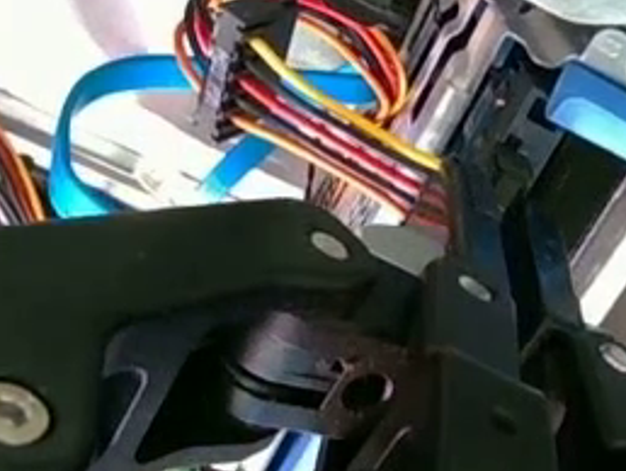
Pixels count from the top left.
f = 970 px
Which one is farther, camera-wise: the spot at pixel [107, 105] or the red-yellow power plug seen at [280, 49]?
The spot at pixel [107, 105].
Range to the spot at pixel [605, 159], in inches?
About 6.1 inches.
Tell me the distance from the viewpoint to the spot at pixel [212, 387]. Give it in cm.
About 11.3 centimeters.
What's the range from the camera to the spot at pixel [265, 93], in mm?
About 156 millimeters.
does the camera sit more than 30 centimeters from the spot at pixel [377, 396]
No.
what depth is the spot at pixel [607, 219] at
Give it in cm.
About 16.2 centimeters.
